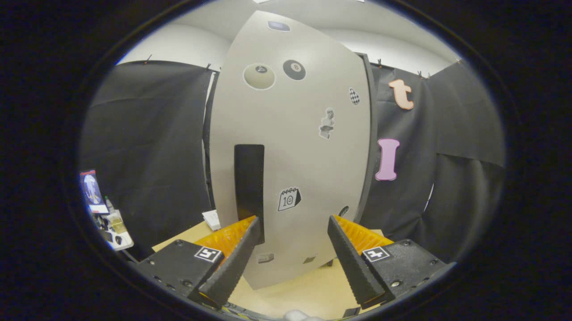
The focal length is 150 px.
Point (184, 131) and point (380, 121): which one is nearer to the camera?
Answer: Point (380, 121).
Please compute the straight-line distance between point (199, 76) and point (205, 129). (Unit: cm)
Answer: 63.8 cm.
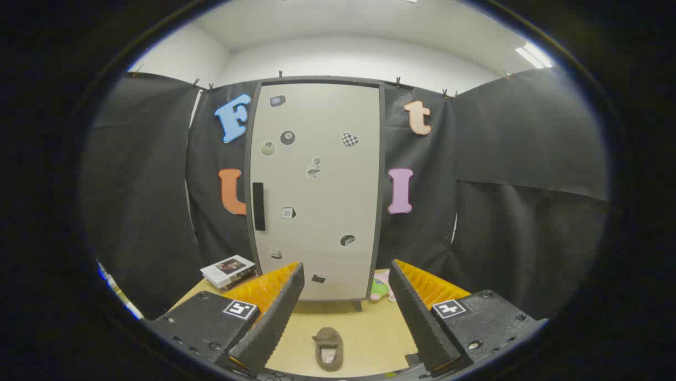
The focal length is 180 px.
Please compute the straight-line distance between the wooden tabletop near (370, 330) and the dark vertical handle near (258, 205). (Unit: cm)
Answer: 61.5 cm.
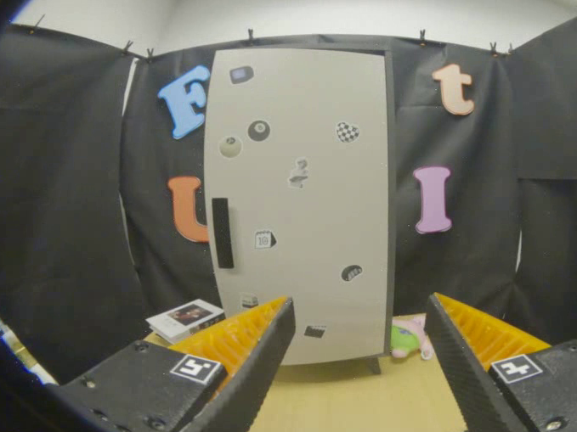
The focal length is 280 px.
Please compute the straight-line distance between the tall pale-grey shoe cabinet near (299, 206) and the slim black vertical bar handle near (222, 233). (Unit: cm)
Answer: 15.7 cm.
